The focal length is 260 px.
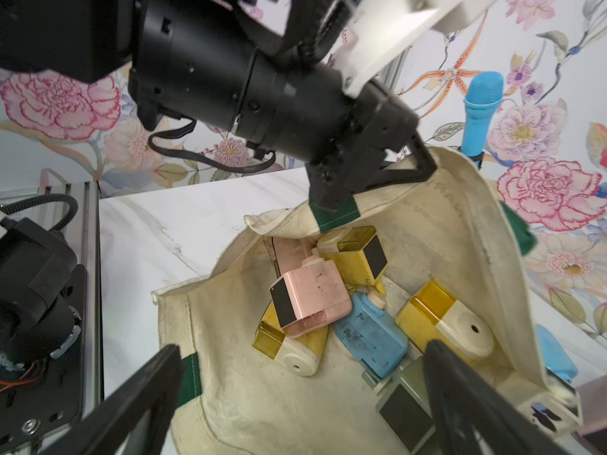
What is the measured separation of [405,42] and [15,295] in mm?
350

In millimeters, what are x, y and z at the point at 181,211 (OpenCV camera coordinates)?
(-249, -31, 511)

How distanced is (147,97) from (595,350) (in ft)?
2.302

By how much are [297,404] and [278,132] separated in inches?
11.51

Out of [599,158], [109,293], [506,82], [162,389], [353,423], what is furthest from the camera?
[506,82]

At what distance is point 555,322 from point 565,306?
0.238ft

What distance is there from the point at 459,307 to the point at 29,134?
2.370 feet

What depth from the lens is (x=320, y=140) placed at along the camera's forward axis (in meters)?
0.155

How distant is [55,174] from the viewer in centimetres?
48.9

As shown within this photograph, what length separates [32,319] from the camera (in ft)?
0.761

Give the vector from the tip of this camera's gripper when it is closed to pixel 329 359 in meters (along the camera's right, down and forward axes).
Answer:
(0.036, 0.118, 0.254)

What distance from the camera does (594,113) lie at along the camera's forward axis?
0.429 metres

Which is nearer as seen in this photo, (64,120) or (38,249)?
(38,249)

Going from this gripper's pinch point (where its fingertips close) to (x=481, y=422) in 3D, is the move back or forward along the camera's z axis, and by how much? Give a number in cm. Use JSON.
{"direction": "back", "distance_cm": 2.7}

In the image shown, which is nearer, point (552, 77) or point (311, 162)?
point (311, 162)

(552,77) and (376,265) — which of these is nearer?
(376,265)

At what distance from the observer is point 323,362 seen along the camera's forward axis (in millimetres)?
346

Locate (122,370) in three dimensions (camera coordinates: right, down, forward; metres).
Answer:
(-0.216, 0.159, 0.306)

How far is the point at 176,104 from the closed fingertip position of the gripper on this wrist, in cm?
13.0

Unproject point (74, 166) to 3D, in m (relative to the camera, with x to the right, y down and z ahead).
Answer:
(-0.461, -0.114, 0.499)

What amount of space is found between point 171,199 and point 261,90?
475mm

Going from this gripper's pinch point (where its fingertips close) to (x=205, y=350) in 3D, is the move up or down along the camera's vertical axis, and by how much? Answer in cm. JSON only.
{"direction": "down", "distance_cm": 7.3}

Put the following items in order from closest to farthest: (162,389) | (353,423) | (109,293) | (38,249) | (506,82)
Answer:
1. (162,389)
2. (38,249)
3. (353,423)
4. (109,293)
5. (506,82)

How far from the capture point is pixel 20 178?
46.3 centimetres

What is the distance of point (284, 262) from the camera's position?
1.267ft

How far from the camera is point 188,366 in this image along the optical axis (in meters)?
0.254

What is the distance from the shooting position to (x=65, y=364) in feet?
0.957
